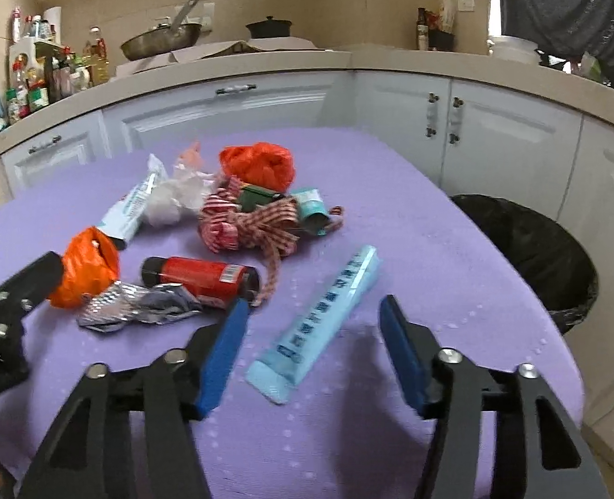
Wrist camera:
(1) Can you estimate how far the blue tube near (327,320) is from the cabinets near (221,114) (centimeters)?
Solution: That's roughly 76.7 cm.
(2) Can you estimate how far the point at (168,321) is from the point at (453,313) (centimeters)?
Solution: That's roughly 14.6 cm.
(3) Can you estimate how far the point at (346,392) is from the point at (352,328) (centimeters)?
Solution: That's roughly 3.4 cm.
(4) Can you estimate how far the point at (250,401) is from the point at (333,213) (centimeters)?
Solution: That's roughly 12.8 cm.
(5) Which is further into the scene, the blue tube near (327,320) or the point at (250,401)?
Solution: The farther one is the blue tube near (327,320).
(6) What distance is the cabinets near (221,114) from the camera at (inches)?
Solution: About 28.3 in.
